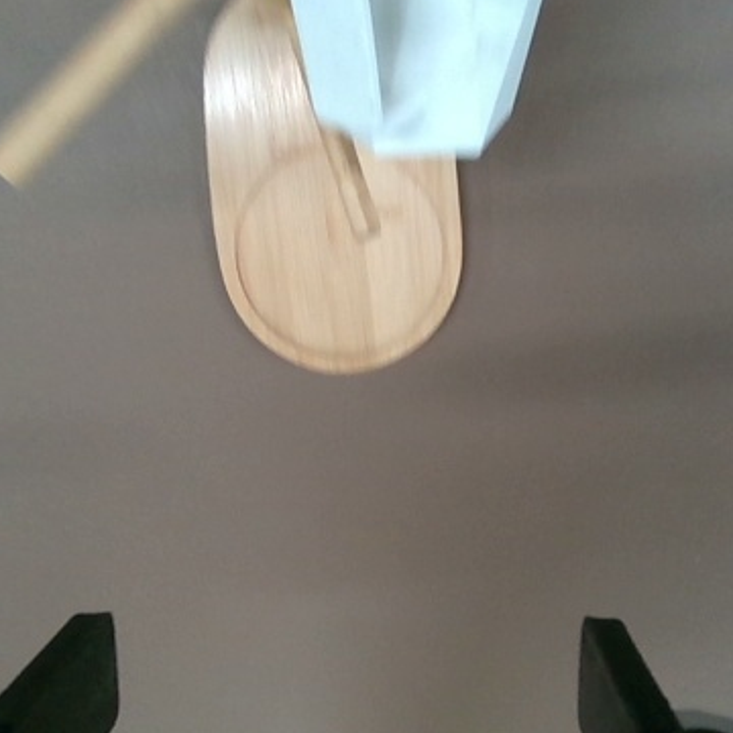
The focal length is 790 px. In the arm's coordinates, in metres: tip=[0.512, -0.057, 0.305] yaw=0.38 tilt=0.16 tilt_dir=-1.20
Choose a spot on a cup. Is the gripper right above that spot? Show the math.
Cup: pixel (442, 23)
Where the gripper would land: (379, 345)
Offset right in the image ≈ 0.025 m
Offset up in the image ≈ 0.135 m
Image right, in the arm's axes = (cos(yaw), sin(yaw)) = (cos(0.38), sin(0.38)) = (0.929, 0.371)
Image up, in the arm's axes = (-sin(yaw), cos(yaw)) = (-0.371, 0.929)
Move = offset right × image right + offset up × image up = 0.025 × (0.929, 0.371) + 0.135 × (-0.371, 0.929) = (-0.027, 0.135) m
Goal = tip + move = (0.512, -0.057) + (-0.027, 0.135) = (0.485, 0.078) m
Length of the move = √((-0.027)² + 0.135²) = 0.138 m
Lined up (within 0.02 m)? 0.138 ≥ 0.02, so no
